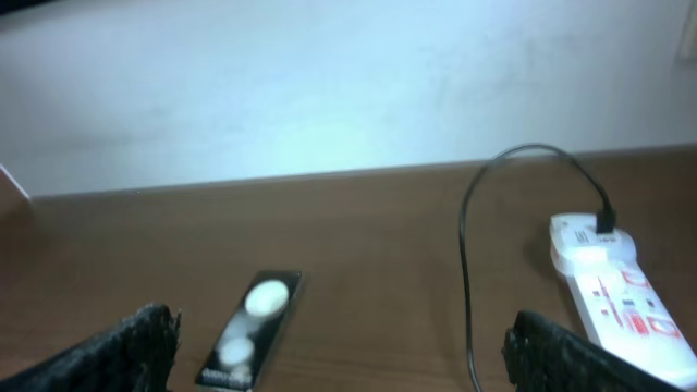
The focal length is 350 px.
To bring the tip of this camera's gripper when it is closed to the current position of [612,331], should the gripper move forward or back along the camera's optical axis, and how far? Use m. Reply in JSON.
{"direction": "forward", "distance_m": 0.209}

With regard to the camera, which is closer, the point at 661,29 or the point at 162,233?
the point at 661,29

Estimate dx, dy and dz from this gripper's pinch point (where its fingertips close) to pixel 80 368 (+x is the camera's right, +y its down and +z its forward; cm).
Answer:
(-4.7, -0.4, -3.3)

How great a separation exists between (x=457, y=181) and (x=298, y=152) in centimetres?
30.7

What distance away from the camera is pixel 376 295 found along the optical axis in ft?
1.397

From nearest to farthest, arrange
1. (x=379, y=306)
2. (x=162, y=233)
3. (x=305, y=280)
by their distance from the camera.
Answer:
1. (x=379, y=306)
2. (x=305, y=280)
3. (x=162, y=233)

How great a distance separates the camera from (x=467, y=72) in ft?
1.842

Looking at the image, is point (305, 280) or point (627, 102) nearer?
point (305, 280)

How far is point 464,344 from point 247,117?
1.762ft

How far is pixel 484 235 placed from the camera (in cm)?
47.5

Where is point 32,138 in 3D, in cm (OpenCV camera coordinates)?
(-72.0, -12.9, 80.4)

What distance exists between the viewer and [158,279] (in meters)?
0.533

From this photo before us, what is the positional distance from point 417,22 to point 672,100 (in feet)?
1.328

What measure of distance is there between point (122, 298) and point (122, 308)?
0.021m

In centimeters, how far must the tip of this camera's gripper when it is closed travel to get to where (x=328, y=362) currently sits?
30.4

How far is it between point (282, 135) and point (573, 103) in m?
0.503

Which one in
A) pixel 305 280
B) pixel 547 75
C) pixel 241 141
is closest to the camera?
pixel 305 280

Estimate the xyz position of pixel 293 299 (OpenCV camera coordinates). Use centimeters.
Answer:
(-6.5, 13.2, 44.2)

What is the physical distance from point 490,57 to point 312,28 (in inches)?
11.20

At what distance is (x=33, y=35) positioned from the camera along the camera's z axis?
659 millimetres

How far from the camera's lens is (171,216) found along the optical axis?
695 mm

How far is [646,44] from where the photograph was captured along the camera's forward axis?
49.8cm

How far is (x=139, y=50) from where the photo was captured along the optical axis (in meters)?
0.638

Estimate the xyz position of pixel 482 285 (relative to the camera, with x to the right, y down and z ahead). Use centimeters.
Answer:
(15.8, 10.5, 40.6)

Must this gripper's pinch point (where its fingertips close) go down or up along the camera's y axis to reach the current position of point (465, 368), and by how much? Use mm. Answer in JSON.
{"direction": "down", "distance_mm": 129}

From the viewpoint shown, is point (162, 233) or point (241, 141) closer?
point (162, 233)

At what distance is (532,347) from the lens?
0.085 m
